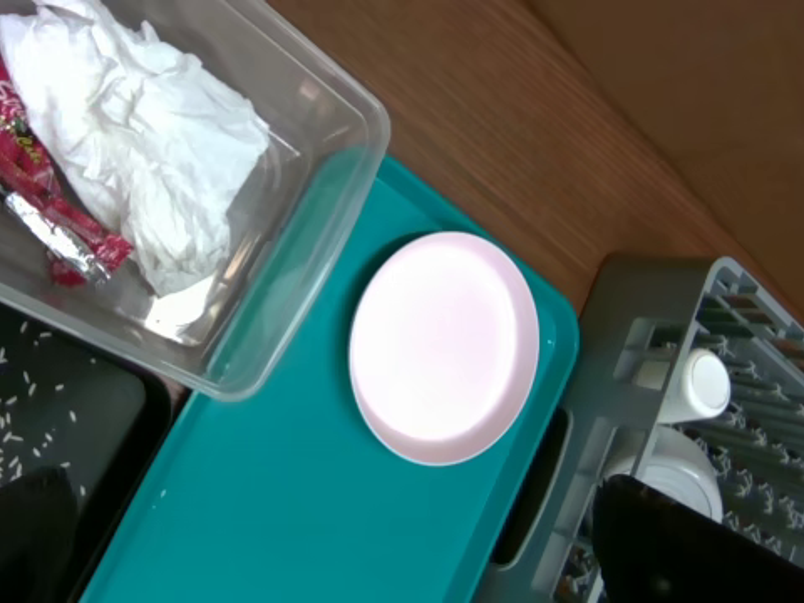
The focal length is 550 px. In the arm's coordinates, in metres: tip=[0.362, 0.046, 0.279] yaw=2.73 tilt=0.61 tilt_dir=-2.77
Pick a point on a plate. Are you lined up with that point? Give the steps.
Plate: pixel (444, 332)
Where the gripper would land if lowered vertically: (149, 348)
Gap right in the image ≈ 0.240 m
Gap up in the image ≈ -0.003 m
Image right, in the arm's axes = (cos(yaw), sin(yaw)) = (cos(2.73), sin(2.73)) = (-0.916, 0.400)
Image up, in the arm's axes = (-sin(yaw), cos(yaw)) = (-0.400, -0.916)
Move = gap right * image right + gap up * image up = 0.240 * (-0.916, 0.400) + (-0.003) * (-0.400, -0.916) = (-0.219, 0.099) m
Goal = tip + move = (0.362, 0.046) + (-0.219, 0.099) = (0.143, 0.145) m
Distance to move = sqrt((-0.219)^2 + 0.099^2) = 0.240 m
Lined up (within 0.02 m)? 0.240 >= 0.02, so no
